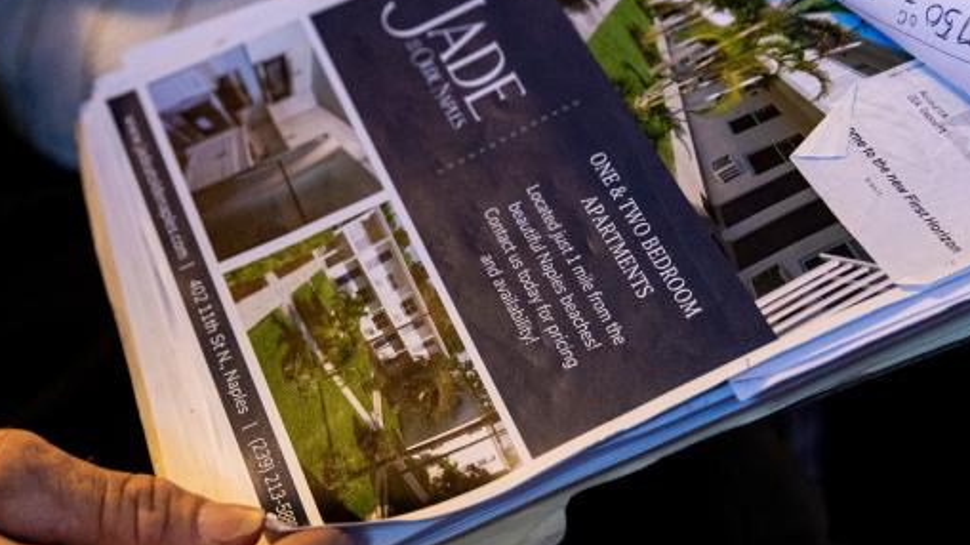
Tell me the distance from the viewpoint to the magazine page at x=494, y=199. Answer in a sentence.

Looking through the camera, the magazine page at x=494, y=199 is about 42.0 cm away.

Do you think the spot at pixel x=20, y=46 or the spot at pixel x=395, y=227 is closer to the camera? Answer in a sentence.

When the spot at pixel x=20, y=46 and the spot at pixel x=395, y=227 are compared by distance to the camera, the closer is the spot at pixel x=395, y=227.

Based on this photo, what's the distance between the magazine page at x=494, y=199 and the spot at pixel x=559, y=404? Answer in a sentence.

The magazine page at x=494, y=199 and the spot at pixel x=559, y=404 sit about 6.9 cm from each other.

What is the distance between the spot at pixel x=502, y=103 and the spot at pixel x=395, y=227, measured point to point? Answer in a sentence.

The vector from the spot at pixel x=502, y=103 to the spot at pixel x=395, y=227 has a length of 5.0 cm.

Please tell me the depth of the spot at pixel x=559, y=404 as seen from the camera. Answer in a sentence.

Along the camera's viewing axis, the spot at pixel x=559, y=404 is 38.4 cm out.

